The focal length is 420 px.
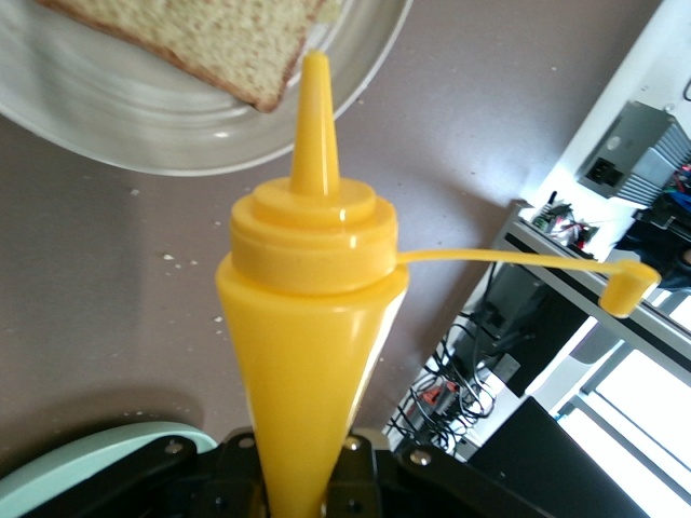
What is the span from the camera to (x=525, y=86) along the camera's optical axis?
14.68 inches

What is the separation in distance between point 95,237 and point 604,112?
1.872 feet

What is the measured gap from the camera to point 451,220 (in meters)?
0.44

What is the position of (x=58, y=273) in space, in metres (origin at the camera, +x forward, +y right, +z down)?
(0.210, -0.147, 0.006)

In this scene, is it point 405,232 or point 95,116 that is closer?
point 95,116

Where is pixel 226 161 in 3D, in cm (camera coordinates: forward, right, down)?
(20.3, -5.9, -4.8)

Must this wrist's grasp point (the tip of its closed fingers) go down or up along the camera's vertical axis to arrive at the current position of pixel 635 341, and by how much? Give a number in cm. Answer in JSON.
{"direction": "down", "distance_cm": 3.1}

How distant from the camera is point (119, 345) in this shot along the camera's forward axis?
262 mm

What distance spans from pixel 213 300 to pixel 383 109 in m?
0.18

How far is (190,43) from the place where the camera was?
0.16 meters

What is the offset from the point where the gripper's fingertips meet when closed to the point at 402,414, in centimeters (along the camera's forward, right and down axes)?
(59.7, 10.9, 22.2)

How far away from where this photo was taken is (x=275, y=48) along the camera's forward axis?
0.18m

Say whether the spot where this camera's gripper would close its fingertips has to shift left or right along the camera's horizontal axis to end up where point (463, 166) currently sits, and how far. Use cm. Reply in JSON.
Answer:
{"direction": "right", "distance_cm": 11.9}

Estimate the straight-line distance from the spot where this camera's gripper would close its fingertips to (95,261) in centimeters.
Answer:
14.7

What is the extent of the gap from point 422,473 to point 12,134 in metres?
0.19

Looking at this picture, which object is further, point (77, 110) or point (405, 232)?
point (405, 232)

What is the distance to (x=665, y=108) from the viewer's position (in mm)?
666

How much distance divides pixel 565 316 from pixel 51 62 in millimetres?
700

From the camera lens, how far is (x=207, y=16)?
16.1 cm

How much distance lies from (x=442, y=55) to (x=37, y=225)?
0.26 meters

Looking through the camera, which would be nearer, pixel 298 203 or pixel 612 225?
pixel 298 203

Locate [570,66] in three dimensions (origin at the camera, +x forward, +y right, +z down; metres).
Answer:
(0.401, 0.215, -0.189)

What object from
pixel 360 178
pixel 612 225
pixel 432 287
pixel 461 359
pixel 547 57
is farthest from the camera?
pixel 612 225

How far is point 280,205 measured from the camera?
85 millimetres

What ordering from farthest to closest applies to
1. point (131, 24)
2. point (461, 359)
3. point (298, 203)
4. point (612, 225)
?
1. point (612, 225)
2. point (461, 359)
3. point (131, 24)
4. point (298, 203)

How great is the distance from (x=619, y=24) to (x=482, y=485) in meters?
0.48

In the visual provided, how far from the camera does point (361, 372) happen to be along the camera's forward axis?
10.0cm
